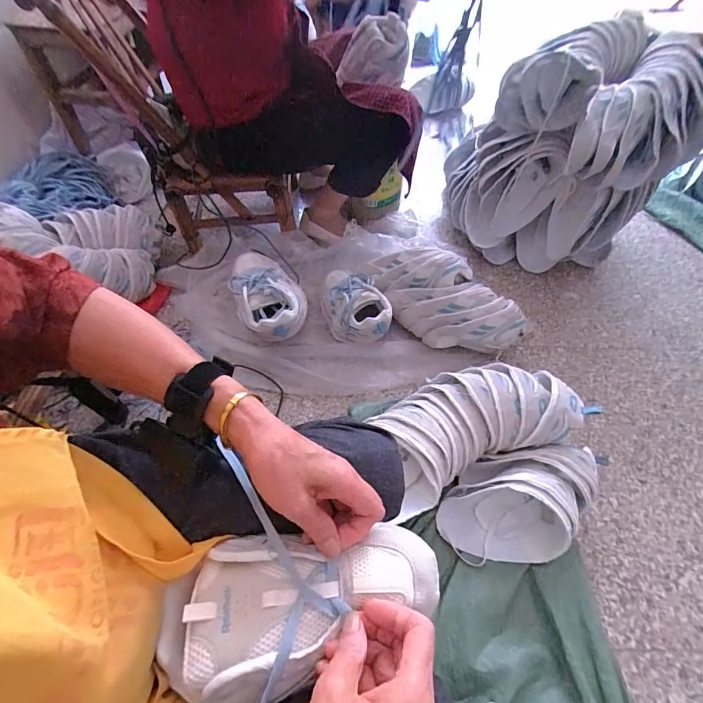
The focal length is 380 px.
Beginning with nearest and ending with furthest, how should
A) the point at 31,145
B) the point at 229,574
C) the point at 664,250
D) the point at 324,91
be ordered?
the point at 229,574, the point at 324,91, the point at 31,145, the point at 664,250

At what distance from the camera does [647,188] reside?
0.888 meters

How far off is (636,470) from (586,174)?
0.653 meters

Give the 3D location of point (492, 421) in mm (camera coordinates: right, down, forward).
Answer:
(260, 127, 697)

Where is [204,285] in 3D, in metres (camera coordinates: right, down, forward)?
(-0.398, -0.180, 1.011)

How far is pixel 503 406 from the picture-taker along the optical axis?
0.685 meters

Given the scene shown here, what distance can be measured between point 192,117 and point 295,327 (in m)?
0.508

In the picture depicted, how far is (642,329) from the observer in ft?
3.371

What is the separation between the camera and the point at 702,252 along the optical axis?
4.095ft

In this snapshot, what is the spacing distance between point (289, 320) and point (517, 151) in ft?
2.471

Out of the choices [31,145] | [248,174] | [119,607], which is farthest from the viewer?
[31,145]

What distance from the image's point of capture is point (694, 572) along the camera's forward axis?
0.704 metres

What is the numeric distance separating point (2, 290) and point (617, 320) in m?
1.250

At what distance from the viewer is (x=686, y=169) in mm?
1434

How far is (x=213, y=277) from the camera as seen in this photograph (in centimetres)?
102.9

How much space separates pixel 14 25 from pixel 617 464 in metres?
1.694

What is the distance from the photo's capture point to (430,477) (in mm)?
664

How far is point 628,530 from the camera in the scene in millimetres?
741

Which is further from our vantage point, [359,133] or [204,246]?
[204,246]

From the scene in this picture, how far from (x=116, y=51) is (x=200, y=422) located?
2.953 feet

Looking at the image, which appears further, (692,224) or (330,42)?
(692,224)

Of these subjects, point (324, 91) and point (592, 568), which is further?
point (324, 91)

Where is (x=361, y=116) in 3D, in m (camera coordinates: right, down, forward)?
(0.020, -0.521, 0.822)
